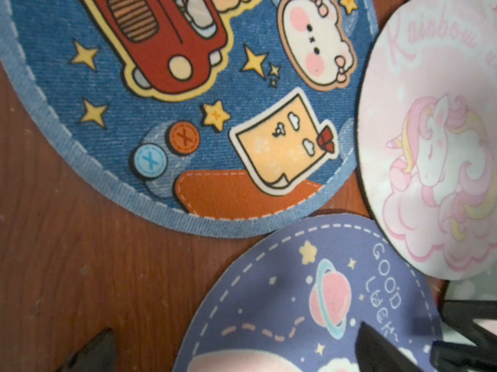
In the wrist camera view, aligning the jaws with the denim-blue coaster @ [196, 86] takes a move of 1.8 centimetres to the left and 8.0 centimetres up.
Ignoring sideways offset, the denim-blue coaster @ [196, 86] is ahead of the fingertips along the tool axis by 5.2 centimetres.
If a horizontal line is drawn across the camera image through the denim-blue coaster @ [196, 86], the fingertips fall below it.
